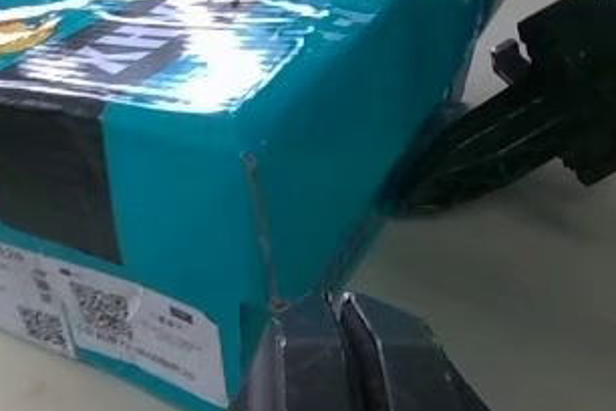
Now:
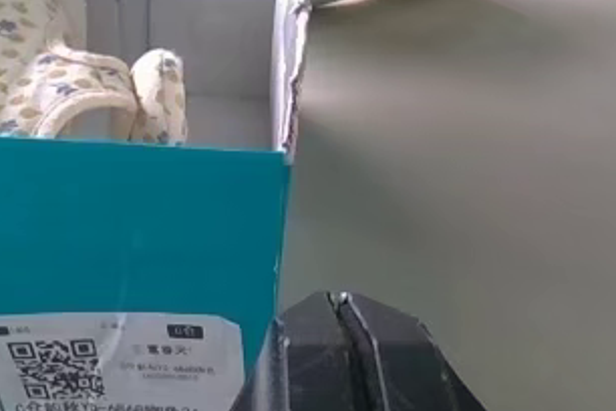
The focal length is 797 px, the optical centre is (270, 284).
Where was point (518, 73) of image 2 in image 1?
hidden
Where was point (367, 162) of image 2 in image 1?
hidden
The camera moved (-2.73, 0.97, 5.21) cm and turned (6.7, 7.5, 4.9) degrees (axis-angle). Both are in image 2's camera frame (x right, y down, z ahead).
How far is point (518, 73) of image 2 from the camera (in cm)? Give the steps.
In image 1: hidden, so can't triangulate
Estimated depth ≈ 37.5 cm
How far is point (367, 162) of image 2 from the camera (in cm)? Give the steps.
In image 1: hidden, so can't triangulate
Estimated depth ≈ 30.0 cm
